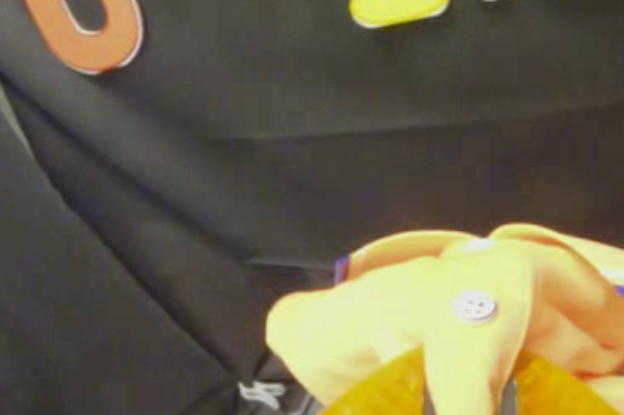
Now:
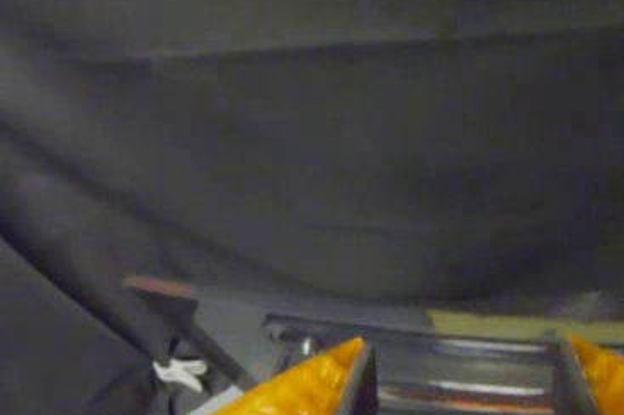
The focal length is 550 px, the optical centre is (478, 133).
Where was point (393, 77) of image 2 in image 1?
[423, 146]
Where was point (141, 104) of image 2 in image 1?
[253, 164]
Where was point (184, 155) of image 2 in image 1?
[284, 199]
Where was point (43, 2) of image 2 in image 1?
[174, 93]
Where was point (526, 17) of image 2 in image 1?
[502, 106]
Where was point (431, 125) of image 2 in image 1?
[452, 176]
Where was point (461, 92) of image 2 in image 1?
[469, 154]
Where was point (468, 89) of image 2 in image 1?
[473, 152]
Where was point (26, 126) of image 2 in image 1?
[158, 178]
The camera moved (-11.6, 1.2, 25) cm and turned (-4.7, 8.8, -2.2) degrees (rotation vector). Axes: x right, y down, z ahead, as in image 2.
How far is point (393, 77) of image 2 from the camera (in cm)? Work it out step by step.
Match in image 1: (423, 146)
Lens distortion: too large to triangulate
Estimated depth ≈ 50.6 cm
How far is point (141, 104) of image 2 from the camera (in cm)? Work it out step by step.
Match in image 1: (253, 164)
Lens distortion: too large to triangulate
Estimated depth ≈ 54.9 cm
